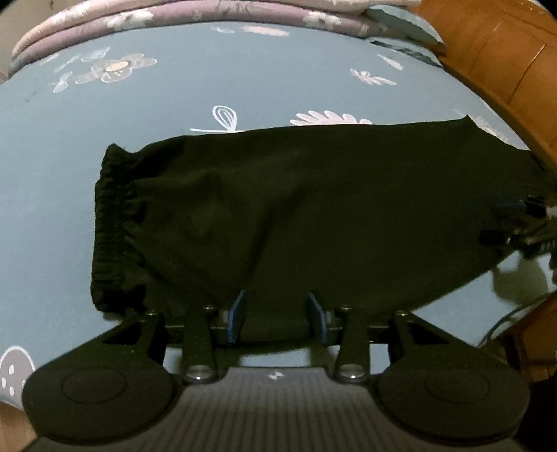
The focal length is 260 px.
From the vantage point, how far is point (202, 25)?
0.637m

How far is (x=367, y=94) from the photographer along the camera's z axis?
401mm

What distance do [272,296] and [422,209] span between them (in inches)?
6.99

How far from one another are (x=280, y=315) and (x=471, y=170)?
0.360 m

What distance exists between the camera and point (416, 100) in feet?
1.464

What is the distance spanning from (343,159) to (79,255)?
0.254m

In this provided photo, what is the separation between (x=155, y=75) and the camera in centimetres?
34.6

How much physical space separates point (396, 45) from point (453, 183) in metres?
0.995

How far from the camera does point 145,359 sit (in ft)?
0.204

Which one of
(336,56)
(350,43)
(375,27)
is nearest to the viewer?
(336,56)

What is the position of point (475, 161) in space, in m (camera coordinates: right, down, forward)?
(0.326, -0.120, 0.320)

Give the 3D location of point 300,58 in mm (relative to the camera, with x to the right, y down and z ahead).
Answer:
(54, -382, 466)

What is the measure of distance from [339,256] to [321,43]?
72.4cm

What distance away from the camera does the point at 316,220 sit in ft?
0.642

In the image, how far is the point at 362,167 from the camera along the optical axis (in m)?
0.246

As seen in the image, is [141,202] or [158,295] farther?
[141,202]

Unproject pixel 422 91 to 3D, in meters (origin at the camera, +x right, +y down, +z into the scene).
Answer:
(0.369, -0.361, 0.504)

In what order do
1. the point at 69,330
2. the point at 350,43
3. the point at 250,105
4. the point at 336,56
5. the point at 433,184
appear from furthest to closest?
the point at 350,43 → the point at 336,56 → the point at 250,105 → the point at 433,184 → the point at 69,330

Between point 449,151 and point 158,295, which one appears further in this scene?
point 449,151

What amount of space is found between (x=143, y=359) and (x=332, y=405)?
5.3 centimetres

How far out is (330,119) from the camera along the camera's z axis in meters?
0.315

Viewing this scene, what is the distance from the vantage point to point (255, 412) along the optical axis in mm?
48
